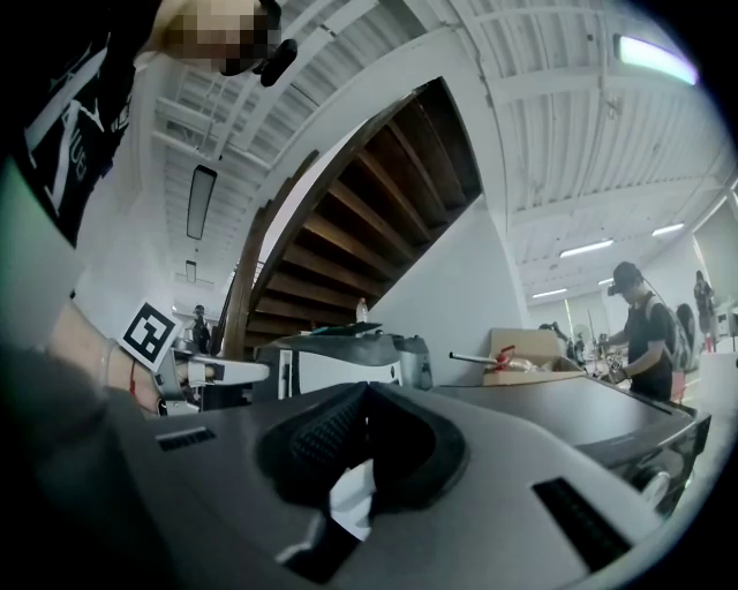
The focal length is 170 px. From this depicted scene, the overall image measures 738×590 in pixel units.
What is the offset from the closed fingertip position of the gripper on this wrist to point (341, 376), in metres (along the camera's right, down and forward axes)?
(-0.085, 0.219, 0.445)

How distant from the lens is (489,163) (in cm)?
110.3

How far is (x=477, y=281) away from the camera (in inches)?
60.04

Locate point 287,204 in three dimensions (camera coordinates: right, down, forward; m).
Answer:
(-0.660, -0.739, 1.242)

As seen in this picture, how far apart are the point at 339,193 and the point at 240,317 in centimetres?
124.7

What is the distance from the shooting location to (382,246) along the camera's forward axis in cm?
160.9

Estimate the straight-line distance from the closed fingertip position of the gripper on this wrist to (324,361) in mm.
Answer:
520

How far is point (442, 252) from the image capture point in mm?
1762

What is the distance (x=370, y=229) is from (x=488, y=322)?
1336mm

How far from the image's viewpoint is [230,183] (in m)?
1.44

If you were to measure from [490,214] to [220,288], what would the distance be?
219.67 inches

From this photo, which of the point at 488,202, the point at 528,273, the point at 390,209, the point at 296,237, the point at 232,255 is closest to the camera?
the point at 296,237

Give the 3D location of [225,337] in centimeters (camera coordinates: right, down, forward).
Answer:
(-117.7, 34.1, 116.9)

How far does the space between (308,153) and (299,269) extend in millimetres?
929

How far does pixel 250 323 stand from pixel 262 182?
4.876ft

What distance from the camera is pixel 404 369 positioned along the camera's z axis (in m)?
1.09

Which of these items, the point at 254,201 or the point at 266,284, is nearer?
the point at 266,284

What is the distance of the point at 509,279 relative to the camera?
1376 mm

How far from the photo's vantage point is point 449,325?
1597 mm

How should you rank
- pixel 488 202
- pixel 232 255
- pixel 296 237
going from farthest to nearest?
pixel 232 255 → pixel 488 202 → pixel 296 237

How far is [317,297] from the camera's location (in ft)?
5.19

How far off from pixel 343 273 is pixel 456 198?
4.615 feet

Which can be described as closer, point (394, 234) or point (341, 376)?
point (341, 376)

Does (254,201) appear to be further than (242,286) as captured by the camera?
Yes

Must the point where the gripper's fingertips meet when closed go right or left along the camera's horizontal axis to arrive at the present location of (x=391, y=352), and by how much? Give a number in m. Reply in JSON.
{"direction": "right", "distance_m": 0.109}

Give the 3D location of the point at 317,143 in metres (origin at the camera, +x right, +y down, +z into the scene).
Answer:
(-0.381, -1.127, 1.017)

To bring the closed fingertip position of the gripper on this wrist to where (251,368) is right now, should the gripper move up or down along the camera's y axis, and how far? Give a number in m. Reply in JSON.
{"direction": "down", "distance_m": 0.038}
